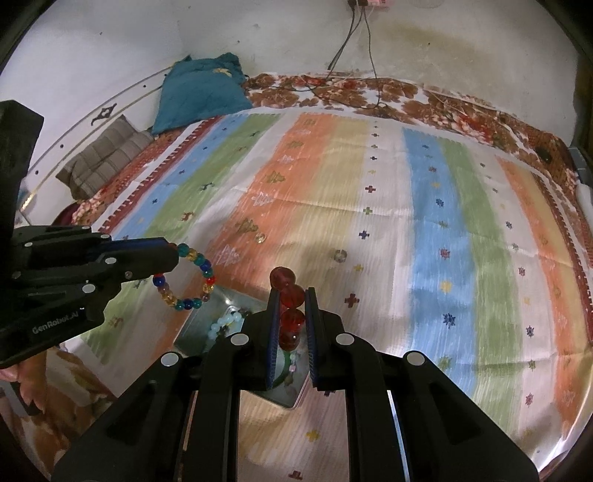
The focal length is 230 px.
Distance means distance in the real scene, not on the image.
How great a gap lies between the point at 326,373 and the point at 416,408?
32mm

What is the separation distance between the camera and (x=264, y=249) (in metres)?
0.34

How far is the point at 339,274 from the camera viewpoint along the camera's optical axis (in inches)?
12.04

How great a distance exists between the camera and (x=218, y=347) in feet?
0.23

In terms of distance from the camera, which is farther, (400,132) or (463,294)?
(400,132)

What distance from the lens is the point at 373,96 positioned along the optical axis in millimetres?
687

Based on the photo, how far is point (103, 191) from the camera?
0.51m

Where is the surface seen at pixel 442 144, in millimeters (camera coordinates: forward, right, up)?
(506, 415, 276)

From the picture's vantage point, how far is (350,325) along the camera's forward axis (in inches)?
10.10

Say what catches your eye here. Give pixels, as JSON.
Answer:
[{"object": "pale blue-white bead string", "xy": [226, 320]}, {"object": "multicolour bead bracelet", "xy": [187, 276]}]

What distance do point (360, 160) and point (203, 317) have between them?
1.403 feet

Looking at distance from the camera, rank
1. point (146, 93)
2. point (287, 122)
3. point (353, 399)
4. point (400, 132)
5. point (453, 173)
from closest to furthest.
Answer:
point (353, 399), point (453, 173), point (400, 132), point (287, 122), point (146, 93)

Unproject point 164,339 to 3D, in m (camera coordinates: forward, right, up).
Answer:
(0.253, -0.180, -0.132)

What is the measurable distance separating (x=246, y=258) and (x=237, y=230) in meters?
0.06

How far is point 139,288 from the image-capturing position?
1.009 ft

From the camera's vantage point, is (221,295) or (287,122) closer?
(221,295)

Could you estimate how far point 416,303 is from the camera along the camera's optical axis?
26.4 centimetres

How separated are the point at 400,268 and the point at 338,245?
0.10 metres
